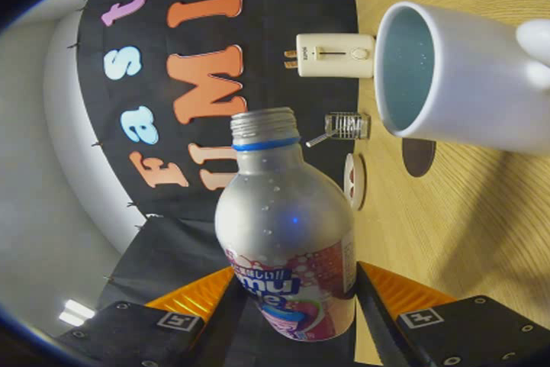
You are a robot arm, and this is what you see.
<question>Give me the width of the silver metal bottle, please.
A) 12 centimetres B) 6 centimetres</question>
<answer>B) 6 centimetres</answer>
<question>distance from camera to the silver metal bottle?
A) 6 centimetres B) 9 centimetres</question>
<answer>B) 9 centimetres</answer>
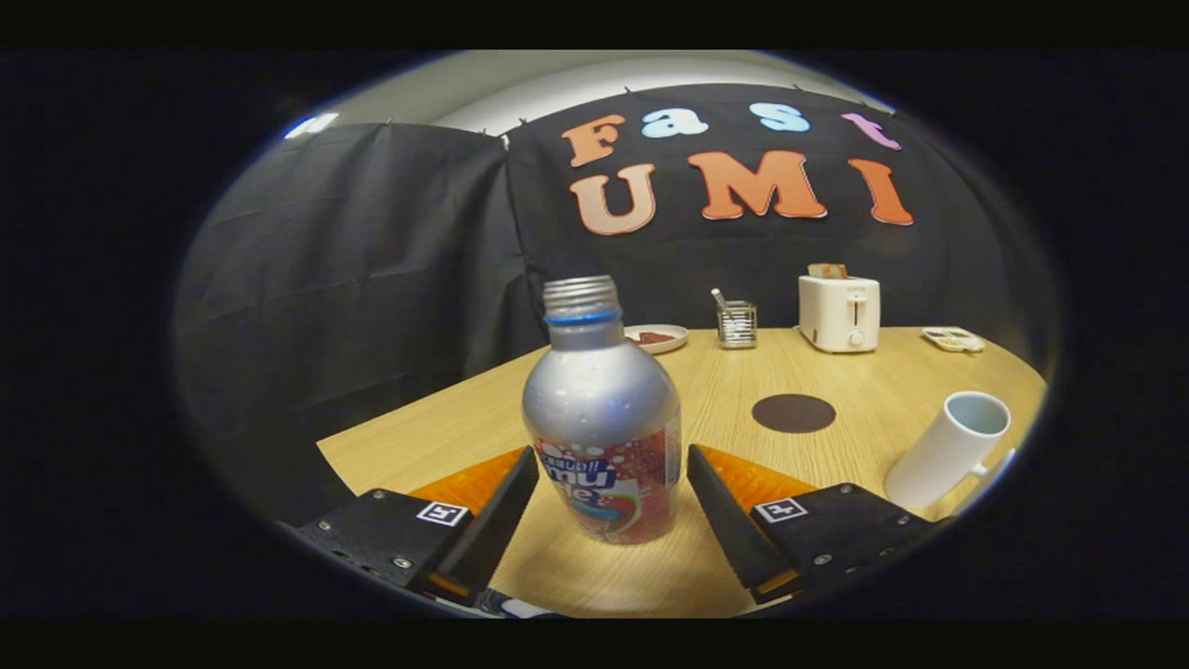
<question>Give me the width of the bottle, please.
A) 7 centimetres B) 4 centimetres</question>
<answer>A) 7 centimetres</answer>
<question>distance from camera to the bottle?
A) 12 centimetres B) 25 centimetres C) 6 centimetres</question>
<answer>A) 12 centimetres</answer>
